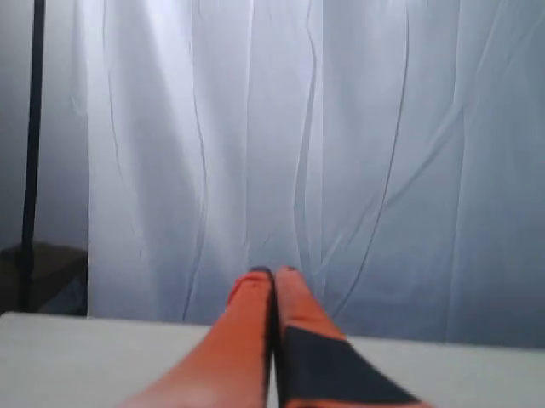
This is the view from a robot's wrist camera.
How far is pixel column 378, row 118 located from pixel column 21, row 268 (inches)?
About 28.3 inches.
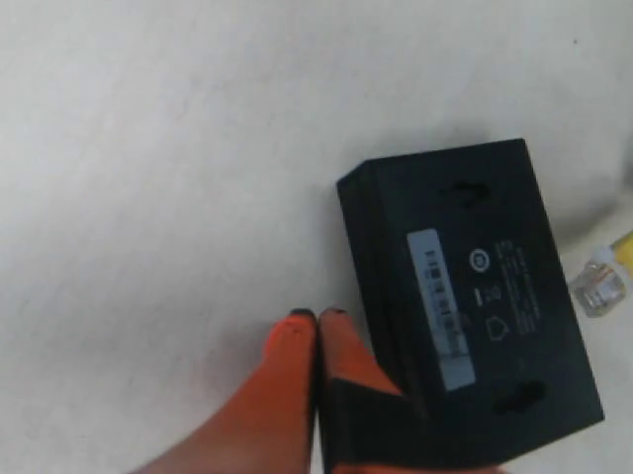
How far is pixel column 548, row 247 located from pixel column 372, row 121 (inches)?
About 2.6 inches.
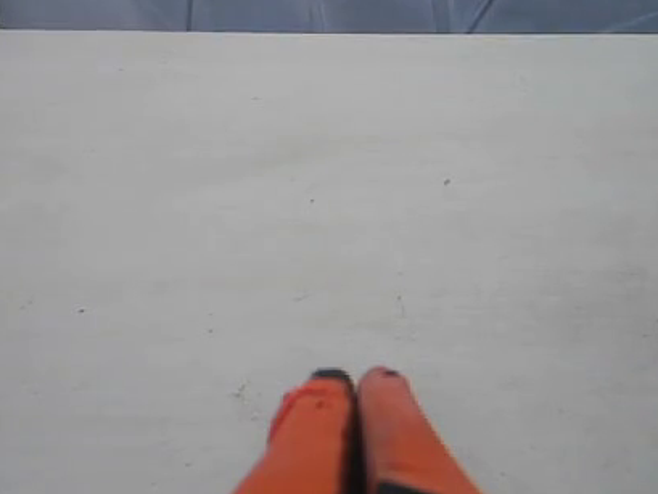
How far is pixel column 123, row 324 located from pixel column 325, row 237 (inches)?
About 4.6 inches.
